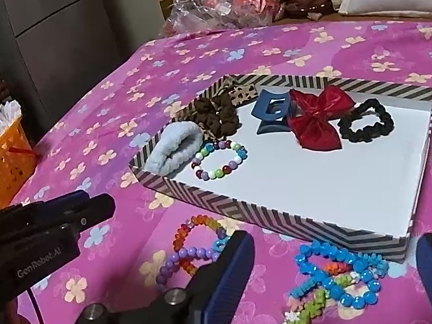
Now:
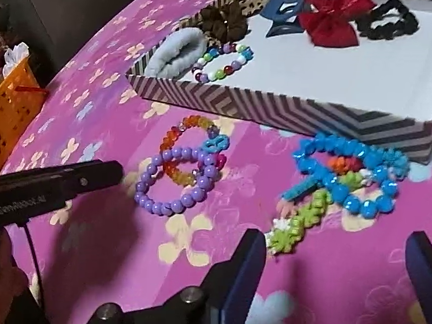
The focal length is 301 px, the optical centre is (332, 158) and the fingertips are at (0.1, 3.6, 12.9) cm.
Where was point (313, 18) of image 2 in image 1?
[301, 122]
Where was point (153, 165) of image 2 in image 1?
[171, 261]
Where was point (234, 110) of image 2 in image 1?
[239, 215]
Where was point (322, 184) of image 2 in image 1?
[321, 285]
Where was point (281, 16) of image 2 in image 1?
[271, 117]
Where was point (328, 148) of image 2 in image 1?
[323, 253]
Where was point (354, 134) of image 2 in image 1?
[344, 243]
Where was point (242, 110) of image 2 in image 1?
[246, 216]
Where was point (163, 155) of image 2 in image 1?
[179, 254]
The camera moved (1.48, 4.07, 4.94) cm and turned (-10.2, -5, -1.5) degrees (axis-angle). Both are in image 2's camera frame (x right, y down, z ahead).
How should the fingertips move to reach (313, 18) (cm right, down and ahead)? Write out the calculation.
Match in image 1: (301, 122)
Lens distortion: too large to triangulate
Depth: about 28.3 cm
Right of the camera: about -1.9 cm
Down from the camera: about -14.3 cm
Offset = (right, down, depth) - fingertips = (-1.9, -14.3, 28.3) - (0.1, 3.6, 12.9) = (-2.0, -17.9, 15.4) cm
Is that point where the fingertips would close? no
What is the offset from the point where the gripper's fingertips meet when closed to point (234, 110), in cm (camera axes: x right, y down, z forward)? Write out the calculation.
Match in image 1: (239, 215)
Lens distortion: too large to triangulate
Depth: about 22.9 cm
Right of the camera: about -7.8 cm
Down from the camera: about -3.8 cm
Offset = (right, down, depth) - fingertips = (-7.8, -3.8, 22.9) - (0.1, 3.6, 12.9) = (-7.9, -7.4, 10.0) cm
Is that point where the fingertips would close? no
